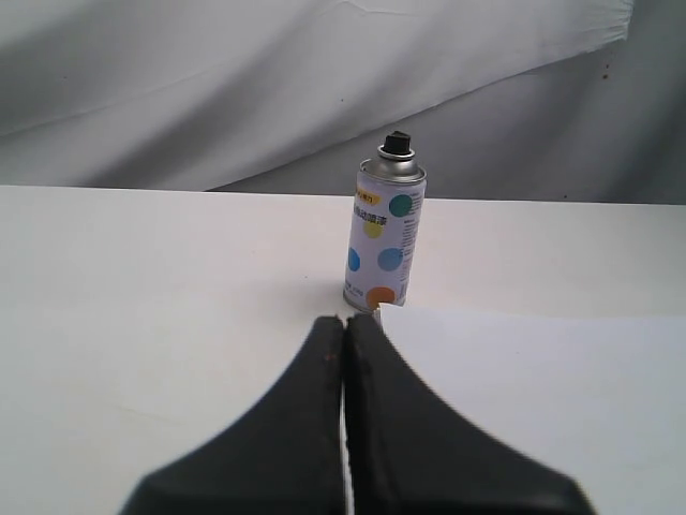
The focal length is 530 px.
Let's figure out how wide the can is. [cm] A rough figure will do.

Around 6 cm

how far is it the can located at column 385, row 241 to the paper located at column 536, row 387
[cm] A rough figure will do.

Around 16 cm

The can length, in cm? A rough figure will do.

Around 16 cm

